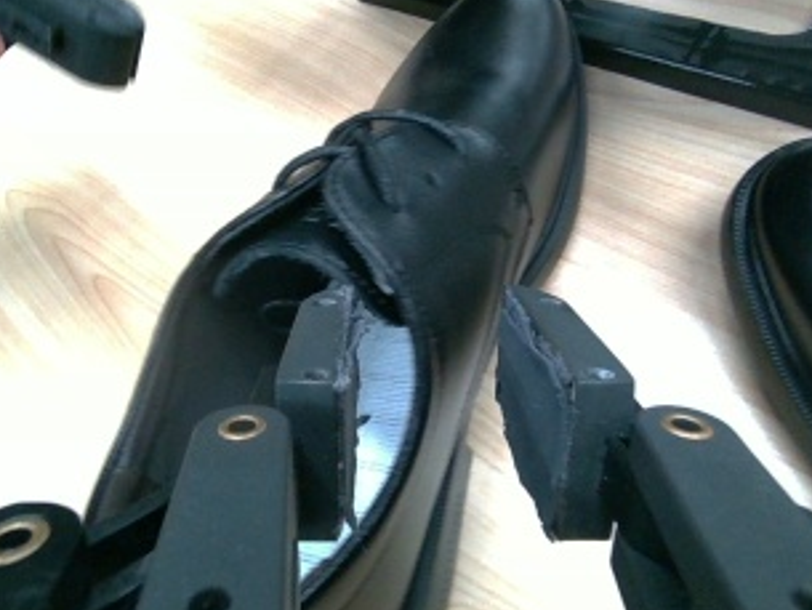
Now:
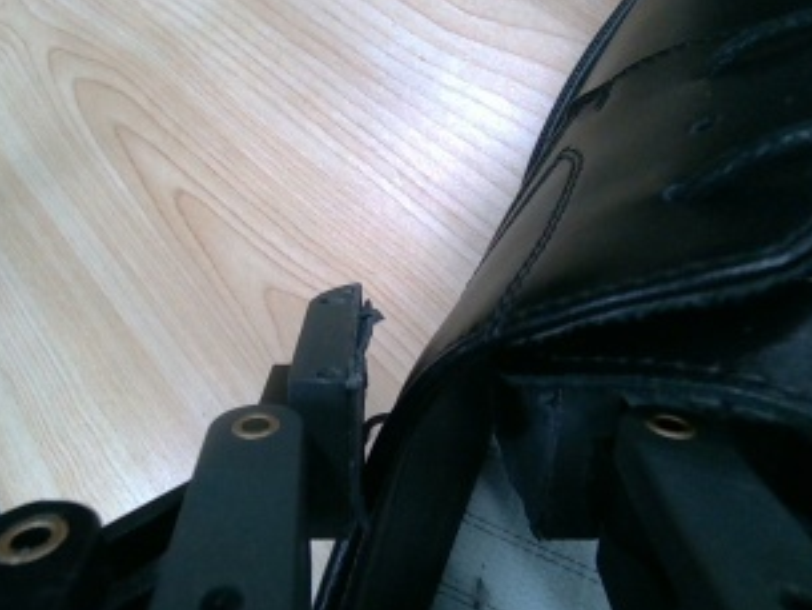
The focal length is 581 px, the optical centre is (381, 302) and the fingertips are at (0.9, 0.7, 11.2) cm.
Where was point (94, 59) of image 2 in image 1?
[40, 194]
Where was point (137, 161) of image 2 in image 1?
[67, 259]
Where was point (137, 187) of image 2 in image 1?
[66, 277]
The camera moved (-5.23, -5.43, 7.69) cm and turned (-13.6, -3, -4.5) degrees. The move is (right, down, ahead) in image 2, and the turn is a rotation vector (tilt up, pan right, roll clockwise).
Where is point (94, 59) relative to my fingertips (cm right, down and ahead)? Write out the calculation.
In image 1: (40, 194)
Lens distortion: small
With the camera's turn undone = (40, 194) rotated by (13.6, 3, 4.5) degrees = (70, 20)
Disparity in y = 20 - 59 = -39 px
Pixels from centre = 20 - 302 = -282 px
Depth = (focal length * move down - pixels from centre * move ahead) / disparity = (581 * (-5.43) - (-282) * 7.69) / (-39) = (-3154.83 - (-2168.58)) / (-39) = -986.25 / (-39) = 25.3 cm
Right of the camera = (x - centre x) * depth / focal length = (94 - 381) * 25.3 / 581 = -12.5 cm
Down from the camera = (y - centre y) * depth / focal length = (59 - 302) * 25.3 / 581 = -10.6 cm
Offset = (right, down, depth) - fingertips = (-12.5, -10.6, 25.3) - (0.9, 0.7, 11.2) = (-13.4, -11.3, 14.1) cm
Would the fingertips close on that exact spot? no
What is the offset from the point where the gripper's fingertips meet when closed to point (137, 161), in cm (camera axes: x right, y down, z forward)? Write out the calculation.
In image 1: (67, 259)
Lens distortion: small
With the camera's turn undone = (67, 259) rotated by (13.6, 3, 4.5) degrees = (100, 94)
Disparity in y = 94 - 161 = -67 px
Pixels from centre = 94 - 302 = -208 px
Depth = (focal length * move down - pixels from centre * move ahead) / disparity = (581 * (-5.43) - (-208) * 7.69) / (-67) = (-3154.83 - (-1599.52)) / (-67) = -1555.31 / (-67) = 23.2 cm
Right of the camera = (x - centre x) * depth / focal length = (137 - 381) * 23.2 / 581 = -9.7 cm
Down from the camera = (y - centre y) * depth / focal length = (161 - 302) * 23.2 / 581 = -5.6 cm
Offset = (right, down, depth) - fingertips = (-9.7, -5.6, 23.2) - (0.9, 0.7, 11.2) = (-10.6, -6.3, 12.0) cm
Would the fingertips close on that exact spot? no
